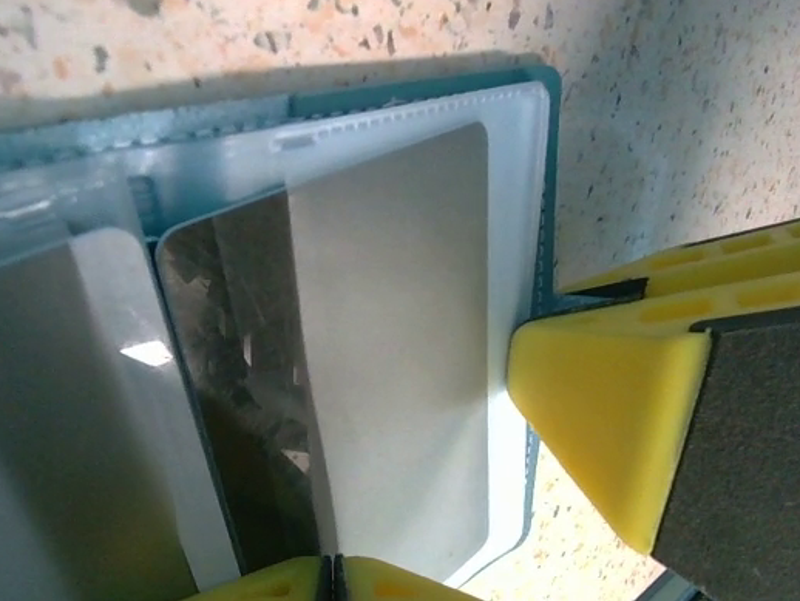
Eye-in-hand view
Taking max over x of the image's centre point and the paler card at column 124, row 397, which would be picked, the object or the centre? the centre
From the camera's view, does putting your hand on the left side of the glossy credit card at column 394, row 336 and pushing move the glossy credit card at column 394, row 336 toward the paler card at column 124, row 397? no
